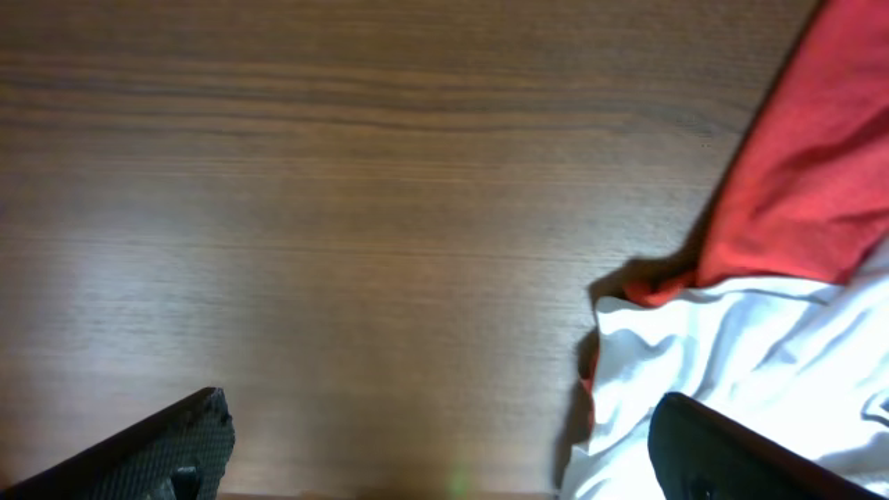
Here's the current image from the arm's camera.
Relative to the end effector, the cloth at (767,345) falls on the right.
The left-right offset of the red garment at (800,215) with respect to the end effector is 18.2 centimetres to the right.
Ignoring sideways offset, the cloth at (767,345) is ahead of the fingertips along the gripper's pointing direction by 13.6 centimetres.
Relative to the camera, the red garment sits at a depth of 22.6 centimetres.
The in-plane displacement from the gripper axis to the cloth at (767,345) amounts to 18.3 centimetres to the right and 8.3 centimetres down.
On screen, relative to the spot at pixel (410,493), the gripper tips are higher.
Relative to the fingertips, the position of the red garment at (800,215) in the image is higher.
